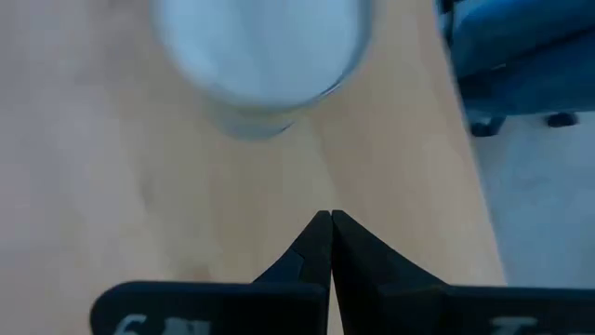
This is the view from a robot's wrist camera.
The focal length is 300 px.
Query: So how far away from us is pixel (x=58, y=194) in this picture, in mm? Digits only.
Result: 205
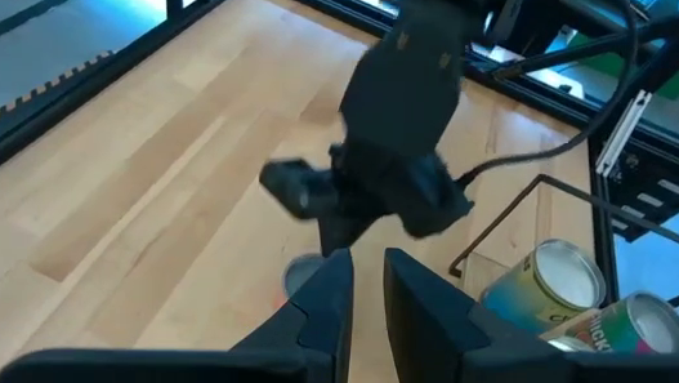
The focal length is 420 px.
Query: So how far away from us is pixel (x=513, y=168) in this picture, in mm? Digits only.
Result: 681
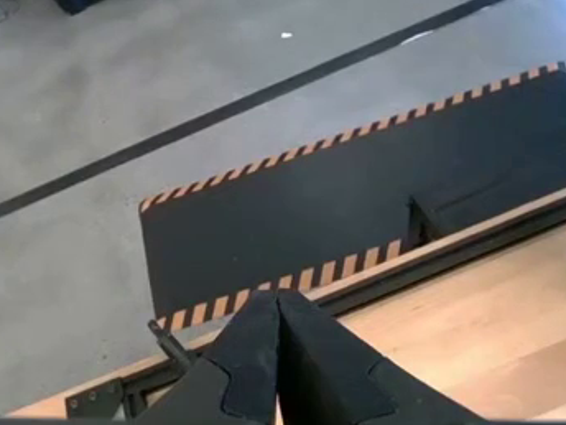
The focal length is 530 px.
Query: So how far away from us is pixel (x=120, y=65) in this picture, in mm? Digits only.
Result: 2280
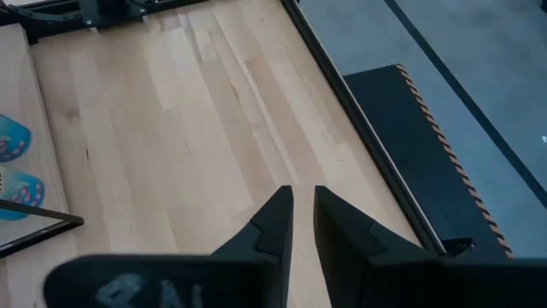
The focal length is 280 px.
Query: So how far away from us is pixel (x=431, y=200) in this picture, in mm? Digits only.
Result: 1415
